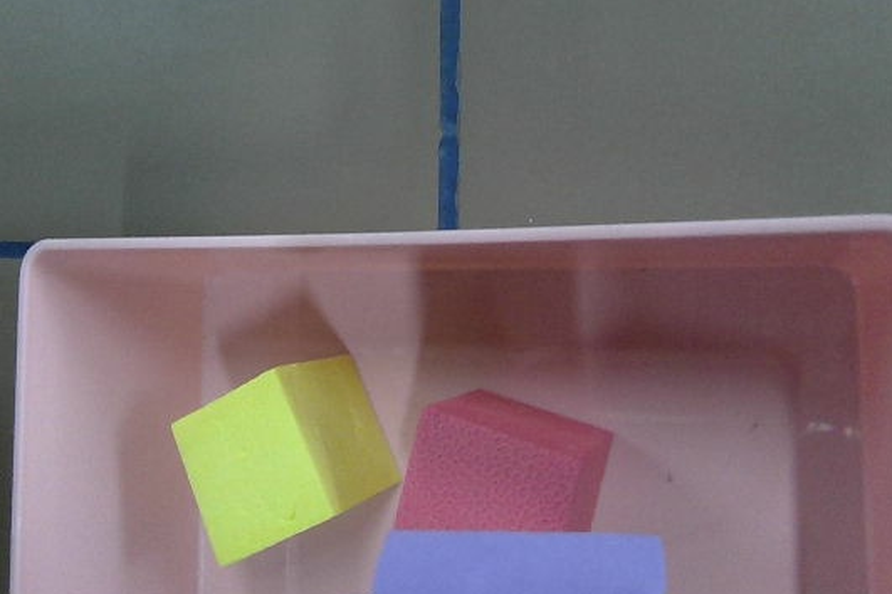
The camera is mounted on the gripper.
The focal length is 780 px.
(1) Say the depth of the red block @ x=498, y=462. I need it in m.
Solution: 0.259 metres.
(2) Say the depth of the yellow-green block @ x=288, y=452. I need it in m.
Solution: 0.293 metres.
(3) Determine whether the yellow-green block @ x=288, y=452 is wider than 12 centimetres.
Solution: No.
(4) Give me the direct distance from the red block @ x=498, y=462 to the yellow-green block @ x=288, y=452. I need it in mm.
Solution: 84 millimetres.
